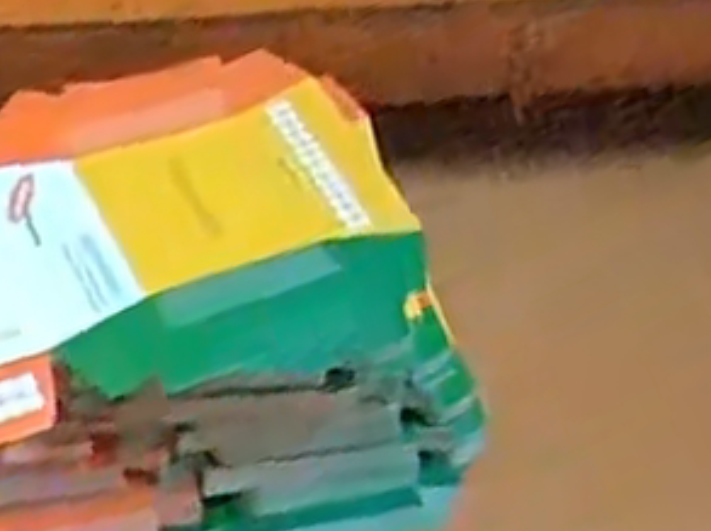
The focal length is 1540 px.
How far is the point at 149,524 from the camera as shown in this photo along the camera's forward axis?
766 mm

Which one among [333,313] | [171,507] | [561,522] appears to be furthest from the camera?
[561,522]

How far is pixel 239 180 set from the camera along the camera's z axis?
728mm

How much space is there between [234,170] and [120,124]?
66 mm

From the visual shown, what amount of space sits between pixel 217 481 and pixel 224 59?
21.5 centimetres

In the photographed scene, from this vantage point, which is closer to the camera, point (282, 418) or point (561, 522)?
point (282, 418)

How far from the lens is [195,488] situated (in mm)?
771

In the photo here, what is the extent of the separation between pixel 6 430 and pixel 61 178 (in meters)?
0.139

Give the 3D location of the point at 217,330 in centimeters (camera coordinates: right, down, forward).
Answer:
(-6.1, 2.9, 67.9)

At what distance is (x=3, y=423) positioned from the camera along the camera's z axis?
63.0cm

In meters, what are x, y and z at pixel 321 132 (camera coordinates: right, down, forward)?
(-0.017, -0.065, 0.752)

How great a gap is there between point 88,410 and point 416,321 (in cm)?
16.3

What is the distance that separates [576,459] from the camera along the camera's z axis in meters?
0.955

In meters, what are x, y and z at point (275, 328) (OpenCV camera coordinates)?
(-0.036, 0.028, 0.684)

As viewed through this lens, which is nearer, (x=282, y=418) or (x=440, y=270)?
(x=282, y=418)

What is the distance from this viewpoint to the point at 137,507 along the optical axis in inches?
29.98

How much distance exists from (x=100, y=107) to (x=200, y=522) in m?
0.215

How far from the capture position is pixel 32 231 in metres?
0.691

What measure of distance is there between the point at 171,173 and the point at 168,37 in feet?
0.344

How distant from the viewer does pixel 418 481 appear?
31.88 inches

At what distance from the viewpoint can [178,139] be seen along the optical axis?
2.454 ft

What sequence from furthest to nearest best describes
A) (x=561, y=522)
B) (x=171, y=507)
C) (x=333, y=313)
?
1. (x=561, y=522)
2. (x=171, y=507)
3. (x=333, y=313)

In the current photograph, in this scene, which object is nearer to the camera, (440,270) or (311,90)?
(311,90)
